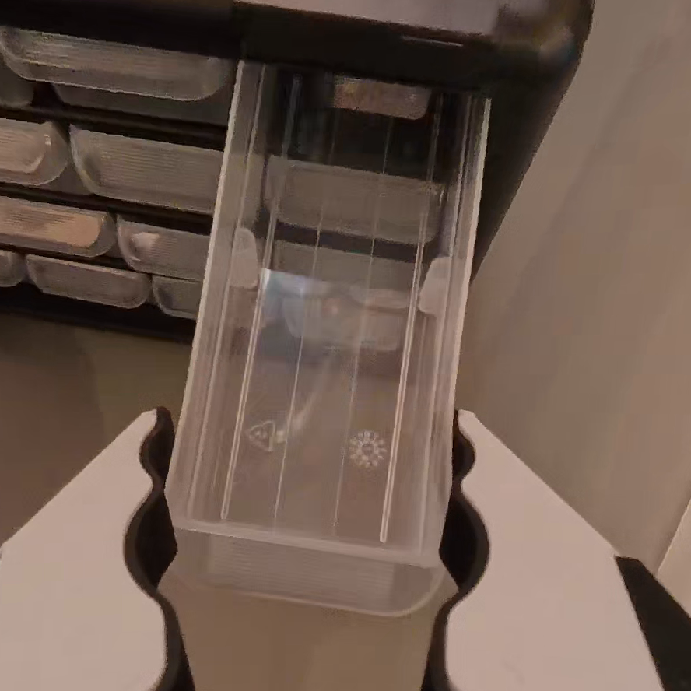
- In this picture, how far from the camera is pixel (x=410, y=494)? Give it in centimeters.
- about 12.2 cm
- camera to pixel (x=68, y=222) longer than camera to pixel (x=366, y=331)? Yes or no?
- yes
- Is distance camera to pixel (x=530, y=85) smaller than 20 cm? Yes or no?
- yes
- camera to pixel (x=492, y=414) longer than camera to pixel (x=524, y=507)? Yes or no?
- yes
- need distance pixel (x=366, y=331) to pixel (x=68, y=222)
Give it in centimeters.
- about 14.7 cm
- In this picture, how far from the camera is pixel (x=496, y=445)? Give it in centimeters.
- about 11.7 cm
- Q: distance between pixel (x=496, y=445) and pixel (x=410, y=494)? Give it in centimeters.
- about 1.9 cm
